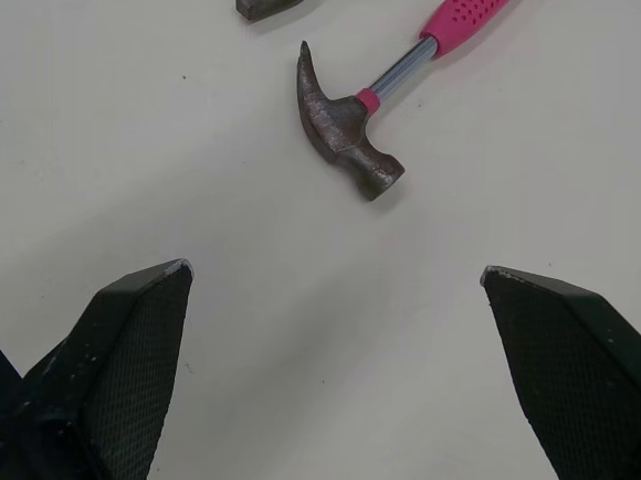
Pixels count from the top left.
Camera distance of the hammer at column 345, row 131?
I'd say 17.9 centimeters.

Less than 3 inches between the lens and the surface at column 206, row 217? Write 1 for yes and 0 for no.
0

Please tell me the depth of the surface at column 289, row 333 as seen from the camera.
Roughly 17.1 centimeters from the viewpoint.

